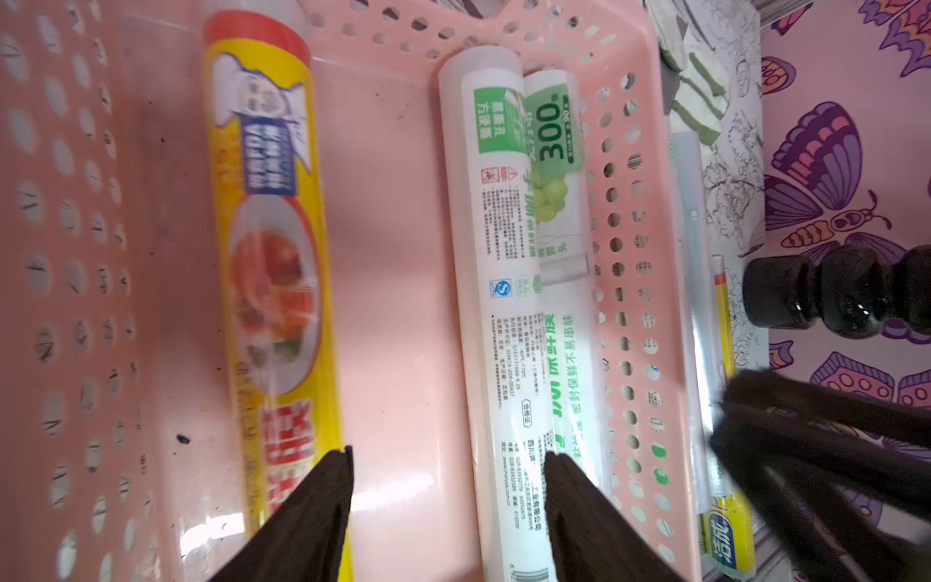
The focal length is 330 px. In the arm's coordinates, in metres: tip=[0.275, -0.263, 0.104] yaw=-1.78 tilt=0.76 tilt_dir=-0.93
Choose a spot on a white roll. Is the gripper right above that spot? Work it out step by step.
White roll: at (499, 283)
Where the gripper would land: (360, 400)
Gap right in the picture ≈ 0.057 m
Gap up in the picture ≈ 0.057 m
Picture right, in the arm's axes = (cos(yaw), sin(yaw)) = (cos(-1.78), sin(-1.78)) = (-0.208, -0.978)
Picture up, in the arm's axes = (-sin(yaw), cos(yaw)) = (0.978, -0.208)
Move = gap right × picture right + gap up × picture up = 0.057 × (-0.208, -0.978) + 0.057 × (0.978, -0.208) = (0.044, -0.068) m
Goal = tip + move = (0.275, -0.263) + (0.044, -0.068) = (0.319, -0.331) m
Length of the move = √(0.044² + (-0.068)²) = 0.081 m
Lined up (within 0.02 m)? 0.081 ≥ 0.02, so no
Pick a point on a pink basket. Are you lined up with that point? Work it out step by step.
Pink basket: at (75, 124)
Where the gripper would land: (360, 400)
Gap right in the picture ≈ -0.098 m
Gap up in the picture ≈ 0.096 m
Picture right, in the arm's axes = (cos(yaw), sin(yaw)) = (cos(-1.78), sin(-1.78)) = (-0.208, -0.978)
Picture up, in the arm's axes = (-sin(yaw), cos(yaw)) = (0.978, -0.208)
Move = gap right × picture right + gap up × picture up = -0.098 × (-0.208, -0.978) + 0.096 × (0.978, -0.208) = (0.114, 0.076) m
Goal = tip + move = (0.275, -0.263) + (0.114, 0.076) = (0.389, -0.187) m
Length of the move = √(0.114² + 0.076²) = 0.137 m
Lined up (within 0.02 m)? 0.137 ≥ 0.02, so no
